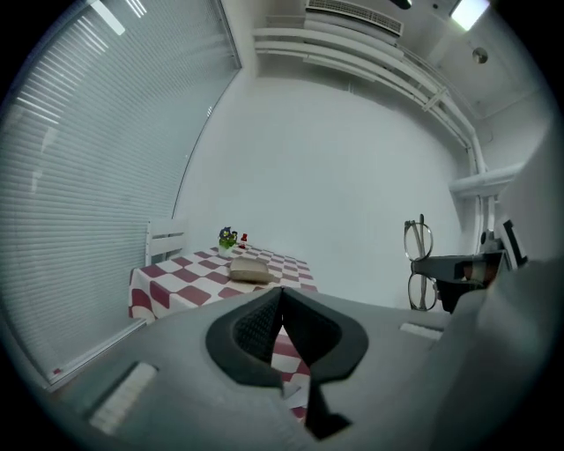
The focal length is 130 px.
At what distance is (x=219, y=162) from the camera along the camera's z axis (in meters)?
1.04

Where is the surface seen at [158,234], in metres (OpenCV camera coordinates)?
(-0.767, 0.060, 0.650)

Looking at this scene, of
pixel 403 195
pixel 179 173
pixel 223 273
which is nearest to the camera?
pixel 223 273

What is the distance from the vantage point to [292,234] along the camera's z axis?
104.8cm

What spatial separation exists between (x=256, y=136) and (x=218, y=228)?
86.6cm

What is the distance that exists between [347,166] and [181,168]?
1297 mm

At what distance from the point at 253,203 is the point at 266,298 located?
1.02m

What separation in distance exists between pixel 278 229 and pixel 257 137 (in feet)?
2.72

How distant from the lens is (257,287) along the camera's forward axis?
0.46 m

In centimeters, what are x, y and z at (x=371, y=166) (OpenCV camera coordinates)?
(80.7, -52.7, 101.6)

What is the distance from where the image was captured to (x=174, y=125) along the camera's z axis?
564mm

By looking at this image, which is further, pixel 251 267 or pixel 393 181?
pixel 393 181

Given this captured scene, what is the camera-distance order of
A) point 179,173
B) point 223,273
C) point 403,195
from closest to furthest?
1. point 223,273
2. point 179,173
3. point 403,195

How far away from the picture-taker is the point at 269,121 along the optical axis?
1.04 meters

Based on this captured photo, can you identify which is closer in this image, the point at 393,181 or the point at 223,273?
the point at 223,273

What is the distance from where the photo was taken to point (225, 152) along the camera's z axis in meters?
1.04

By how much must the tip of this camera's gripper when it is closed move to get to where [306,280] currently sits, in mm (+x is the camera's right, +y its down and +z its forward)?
(114, 227, 527)

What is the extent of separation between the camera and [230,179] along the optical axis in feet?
3.45

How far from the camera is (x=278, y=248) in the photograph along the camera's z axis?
1051 millimetres

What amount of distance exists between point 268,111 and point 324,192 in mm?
953

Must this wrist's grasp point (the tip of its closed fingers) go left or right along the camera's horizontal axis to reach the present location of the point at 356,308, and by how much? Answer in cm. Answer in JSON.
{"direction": "right", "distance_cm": 3.5}

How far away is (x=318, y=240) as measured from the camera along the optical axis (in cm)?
104.1

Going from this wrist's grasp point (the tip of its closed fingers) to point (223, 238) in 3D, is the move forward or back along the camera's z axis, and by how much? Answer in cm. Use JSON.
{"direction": "forward", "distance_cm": 50.4}

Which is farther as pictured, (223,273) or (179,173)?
(179,173)

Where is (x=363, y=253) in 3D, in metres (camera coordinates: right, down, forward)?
(0.700, 0.243, 1.029)

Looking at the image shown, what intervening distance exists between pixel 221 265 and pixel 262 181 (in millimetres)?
747

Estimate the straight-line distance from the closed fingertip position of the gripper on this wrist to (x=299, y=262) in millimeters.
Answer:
885
